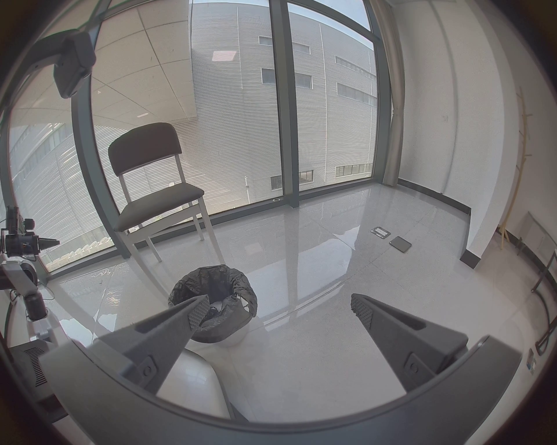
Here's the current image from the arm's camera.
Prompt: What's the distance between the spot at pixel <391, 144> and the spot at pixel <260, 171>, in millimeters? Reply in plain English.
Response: roughly 1753 millimeters

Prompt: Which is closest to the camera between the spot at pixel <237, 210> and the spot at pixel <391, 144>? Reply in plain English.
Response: That's the spot at pixel <237, 210>.

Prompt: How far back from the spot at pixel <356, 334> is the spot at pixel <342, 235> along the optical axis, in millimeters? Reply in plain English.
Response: My estimate is 510 millimeters.

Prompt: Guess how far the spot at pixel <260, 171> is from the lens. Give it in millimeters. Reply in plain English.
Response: 1221 millimeters or so.

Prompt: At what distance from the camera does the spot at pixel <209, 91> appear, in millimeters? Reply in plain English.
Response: I'd say 777 millimeters.

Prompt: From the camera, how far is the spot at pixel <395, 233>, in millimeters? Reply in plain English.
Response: I'd estimate 907 millimeters.

